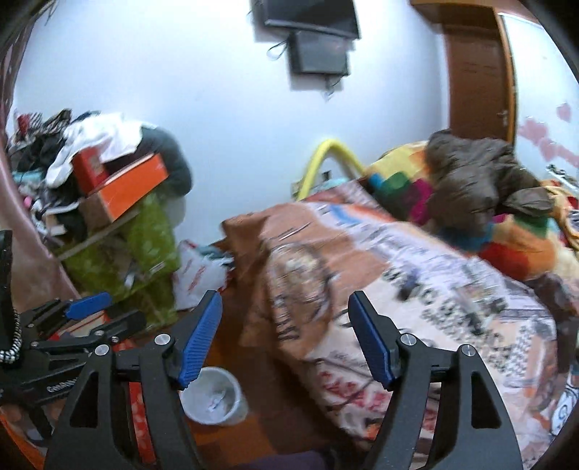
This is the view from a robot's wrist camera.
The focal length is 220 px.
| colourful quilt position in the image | x=398, y=184 |
